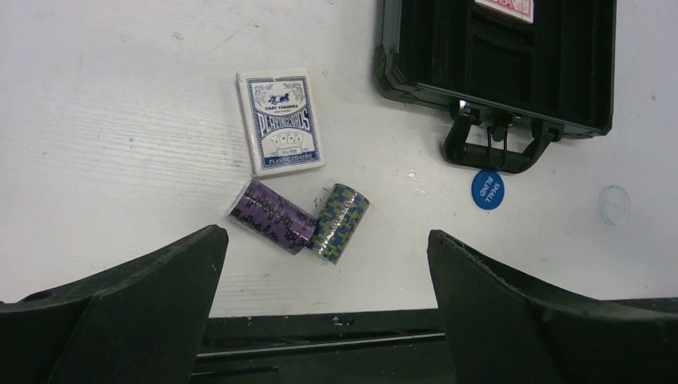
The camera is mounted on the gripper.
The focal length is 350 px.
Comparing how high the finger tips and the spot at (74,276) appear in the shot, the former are higher.
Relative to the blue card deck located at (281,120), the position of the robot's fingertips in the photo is lower.
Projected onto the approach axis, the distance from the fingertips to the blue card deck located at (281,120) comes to 17 cm.
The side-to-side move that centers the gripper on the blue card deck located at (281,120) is 5 cm left.
